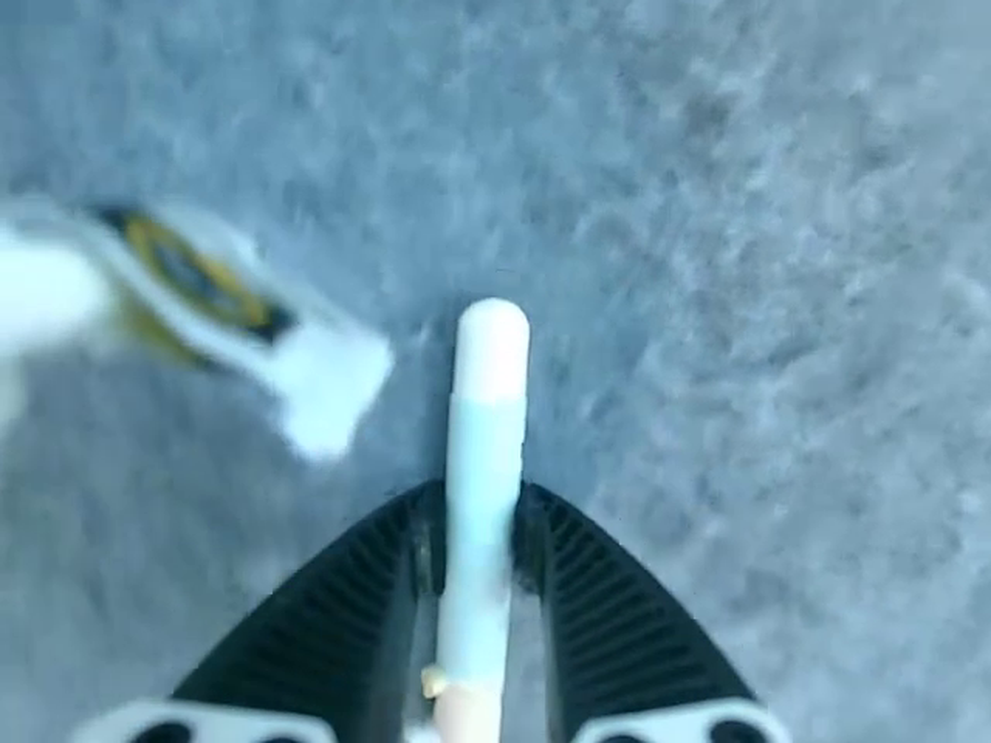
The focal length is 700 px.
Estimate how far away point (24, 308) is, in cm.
10.8
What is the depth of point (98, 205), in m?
0.104
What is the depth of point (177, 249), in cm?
10.5
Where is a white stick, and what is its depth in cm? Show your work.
Location: (486, 417)
Edge pixels: (446, 518), (511, 523)
Span in pixels = sqrt((511 - 446)^2 + (523 - 518)^2) = 65 px
Actual span ≈ 1.0 cm
Depth = focal length * actual span / span in pixels = 700 * 1.0 / 65 = 10.8 cm
